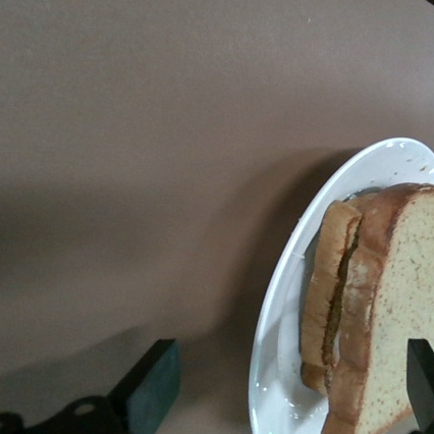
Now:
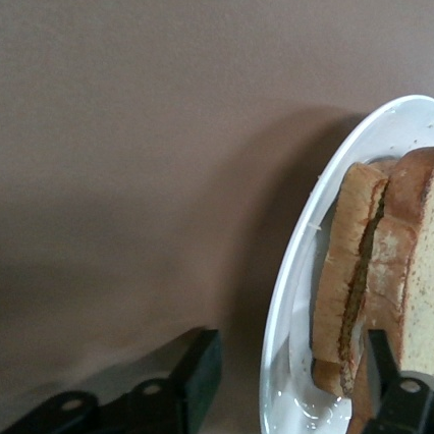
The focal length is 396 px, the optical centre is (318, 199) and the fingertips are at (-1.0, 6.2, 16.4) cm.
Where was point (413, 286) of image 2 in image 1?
[380, 307]
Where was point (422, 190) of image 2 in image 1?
[388, 226]
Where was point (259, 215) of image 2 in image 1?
[255, 242]
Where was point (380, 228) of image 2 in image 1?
[354, 258]
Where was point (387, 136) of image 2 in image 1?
[367, 172]
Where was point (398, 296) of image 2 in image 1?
[366, 316]
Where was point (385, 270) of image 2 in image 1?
[356, 293]
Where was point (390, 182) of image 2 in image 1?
[363, 219]
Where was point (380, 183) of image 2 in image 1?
[354, 220]
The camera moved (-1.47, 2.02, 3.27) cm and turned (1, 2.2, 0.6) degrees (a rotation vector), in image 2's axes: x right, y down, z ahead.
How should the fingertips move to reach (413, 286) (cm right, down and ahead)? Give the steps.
Match in image 1: (380, 307)
Lens distortion: small
With the camera's turn undone = (380, 307) rotated by (-1, -2.2, -0.6) degrees = (366, 313)
Parallax in x = 366 - 413 = -47 px
Pixels from centre = 366 - 318 = 48 px
Depth = (focal length × move right - pixels from centre × move ahead) / parallax = (396 × (-1.47) - 48 × 3.27) / (-47) = (-582.12 - 156.96) / (-47) = -739.08 / (-47) = 15.7 cm
Right of the camera = (x - centre x) × depth / focal length = (413 - 318) × 15.7 / 396 = 3.8 cm
Down from the camera = (y - centre y) × depth / focal length = (286 - 199) × 15.7 / 396 = 3.4 cm
Offset = (right, down, depth) - fingertips = (3.8, 3.4, 15.7) - (-1.0, 6.2, 16.4) = (4.8, -2.8, -0.7) cm
Between the fingers? no
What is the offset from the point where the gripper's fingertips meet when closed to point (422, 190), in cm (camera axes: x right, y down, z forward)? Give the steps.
Match in image 1: (388, 226)
Lens distortion: small
With the camera's turn undone = (388, 226) rotated by (-1, -2.2, -0.6) degrees = (373, 232)
Parallax in x = 373 - 422 = -49 px
Pixels from centre = 373 - 318 = 55 px
Depth = (focal length × move right - pixels from centre × move ahead) / parallax = (396 × (-1.47) - 55 × 3.27) / (-49) = (-582.12 - 179.85) / (-49) = -761.97 / (-49) = 15.6 cm
Right of the camera = (x - centre x) × depth / focal length = (422 - 318) × 15.6 / 396 = 4.1 cm
Down from the camera = (y - centre y) × depth / focal length = (190 - 199) × 15.6 / 396 = -0.4 cm
Offset = (right, down, depth) - fingertips = (4.1, -0.4, 15.6) - (-1.0, 6.2, 16.4) = (5.1, -6.6, -0.8) cm
Between the fingers? no
